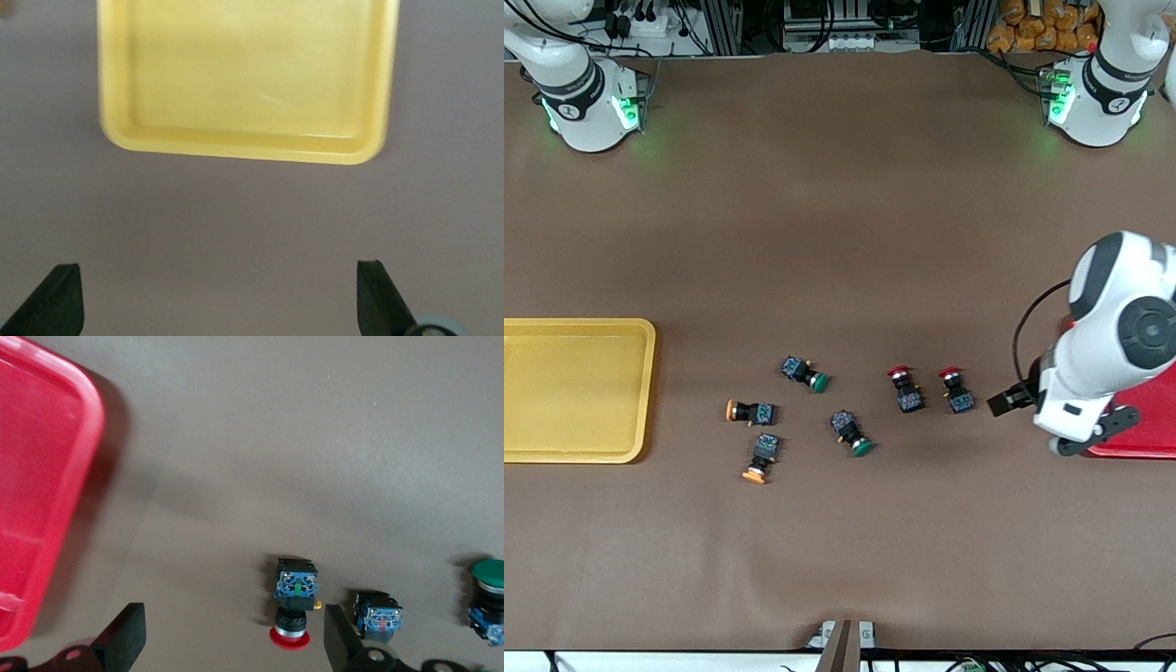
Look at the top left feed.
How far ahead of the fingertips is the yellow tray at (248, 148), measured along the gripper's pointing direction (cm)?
about 39 centimeters
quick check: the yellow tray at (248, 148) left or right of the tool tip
right
